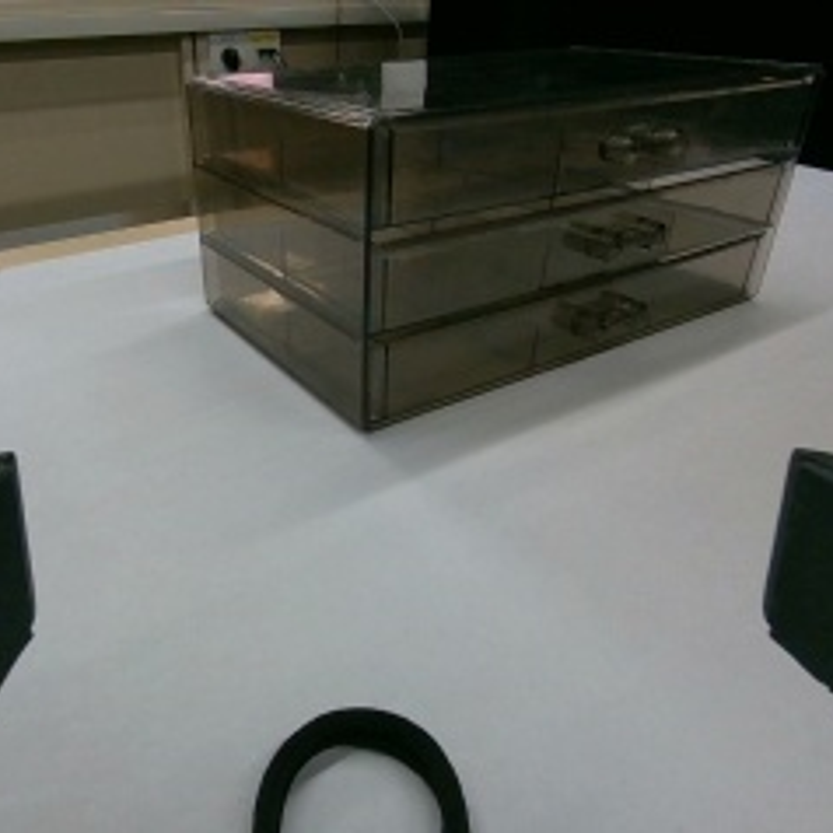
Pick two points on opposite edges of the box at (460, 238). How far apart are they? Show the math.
Physical size ~ 26.4 cm
Edge pixels: (204, 260), (780, 212)
Apparent size = sqrt((780 - 204)**2 + (260 - 212)**2) = 578 px
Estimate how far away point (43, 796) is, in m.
0.151
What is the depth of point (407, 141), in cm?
22.3
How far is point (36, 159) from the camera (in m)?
1.525
